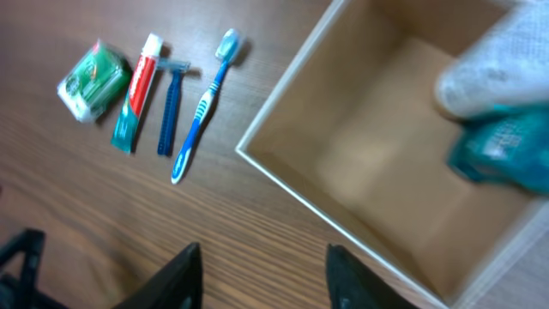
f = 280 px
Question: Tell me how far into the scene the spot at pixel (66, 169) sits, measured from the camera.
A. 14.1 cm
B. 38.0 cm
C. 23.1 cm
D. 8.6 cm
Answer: B. 38.0 cm

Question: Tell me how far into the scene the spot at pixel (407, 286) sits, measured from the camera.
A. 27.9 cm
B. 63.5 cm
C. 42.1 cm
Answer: A. 27.9 cm

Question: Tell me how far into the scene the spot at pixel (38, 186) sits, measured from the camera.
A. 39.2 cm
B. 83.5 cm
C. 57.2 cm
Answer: A. 39.2 cm

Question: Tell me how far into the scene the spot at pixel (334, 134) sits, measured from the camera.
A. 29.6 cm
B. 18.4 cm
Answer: A. 29.6 cm

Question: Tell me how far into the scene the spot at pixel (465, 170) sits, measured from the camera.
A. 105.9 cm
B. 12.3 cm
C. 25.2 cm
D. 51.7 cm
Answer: C. 25.2 cm

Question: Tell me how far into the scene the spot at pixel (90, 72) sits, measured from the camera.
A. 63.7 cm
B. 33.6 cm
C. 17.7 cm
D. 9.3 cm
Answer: B. 33.6 cm

